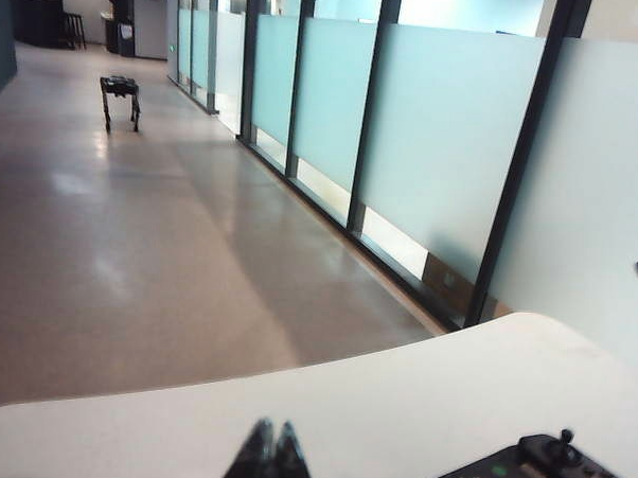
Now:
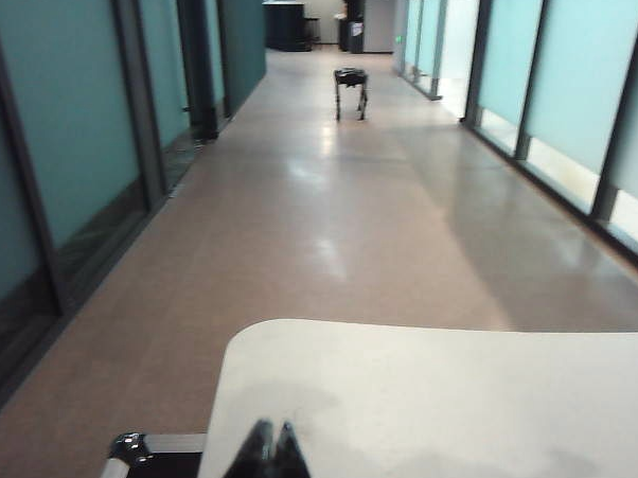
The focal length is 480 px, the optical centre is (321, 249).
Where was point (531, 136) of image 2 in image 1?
[297, 156]
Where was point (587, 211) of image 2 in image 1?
[345, 224]
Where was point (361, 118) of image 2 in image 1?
[135, 129]
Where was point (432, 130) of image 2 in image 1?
[211, 146]
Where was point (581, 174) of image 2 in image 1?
[337, 192]
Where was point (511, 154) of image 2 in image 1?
[282, 172]
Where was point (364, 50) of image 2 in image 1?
[135, 54]
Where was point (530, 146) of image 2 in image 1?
[298, 165]
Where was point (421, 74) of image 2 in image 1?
[196, 87]
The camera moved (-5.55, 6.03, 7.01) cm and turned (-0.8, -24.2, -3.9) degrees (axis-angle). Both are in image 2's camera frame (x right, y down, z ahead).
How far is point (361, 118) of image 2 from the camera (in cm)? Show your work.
Match in image 1: (135, 129)
Lens distortion: small
Without the rotation = (135, 129) rotated by (0.8, 24.2, 3.9) degrees = (354, 125)
Parallax in x = 354 - 361 = -7 px, too small to triangulate
Depth by eye: about 508.2 cm
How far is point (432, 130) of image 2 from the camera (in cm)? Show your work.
Match in image 1: (211, 146)
Lens distortion: small
Without the rotation = (211, 146) rotated by (0.8, 24.2, 3.9) degrees = (424, 139)
Parallax in y = 139 - 130 = 9 px, too small to triangulate
Depth by eye: about 463.9 cm
